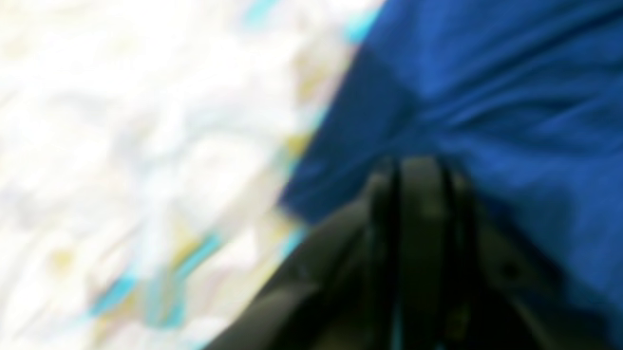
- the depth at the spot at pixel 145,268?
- Roughly 17.4 centimetres
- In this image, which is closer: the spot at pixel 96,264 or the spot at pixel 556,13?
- The spot at pixel 556,13
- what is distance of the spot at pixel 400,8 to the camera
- Roughly 15.8 centimetres
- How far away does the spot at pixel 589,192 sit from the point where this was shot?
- Roughly 13.9 centimetres
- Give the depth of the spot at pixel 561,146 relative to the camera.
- Roughly 14.3 centimetres
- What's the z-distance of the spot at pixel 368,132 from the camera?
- Roughly 15.9 centimetres
